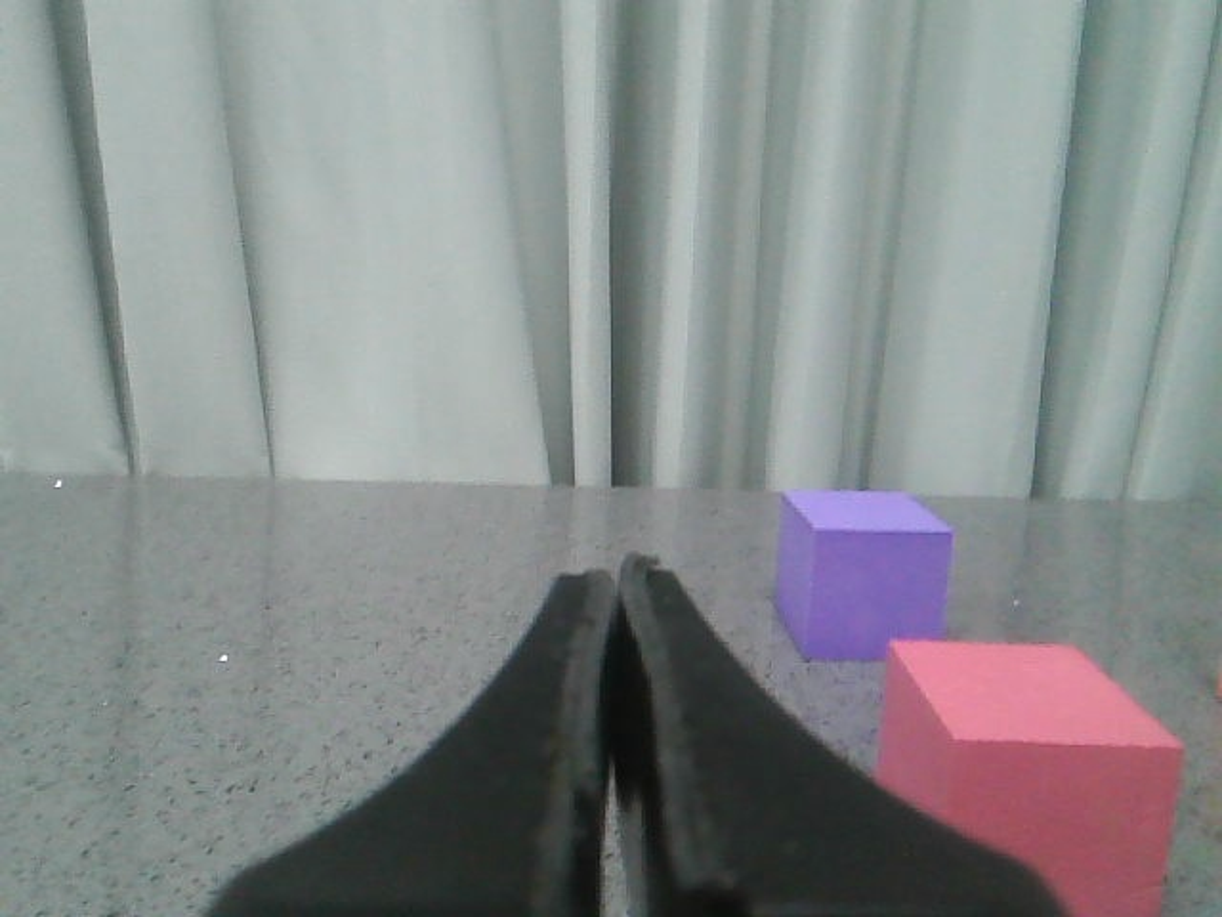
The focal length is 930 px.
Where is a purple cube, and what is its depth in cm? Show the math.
Position in the image: (863, 572)
Edges: (778, 573), (948, 578)
Size in the image = sqrt((948 - 778)**2 + (578 - 573)**2) = 170 px
Actual size ~ 8.0 cm
Distance from the camera = focal length * actual size / size in the image = 930 * 8.0 / 170 = 43.8 cm
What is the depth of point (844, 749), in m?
0.34
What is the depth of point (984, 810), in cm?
24.7
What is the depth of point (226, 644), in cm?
41.3
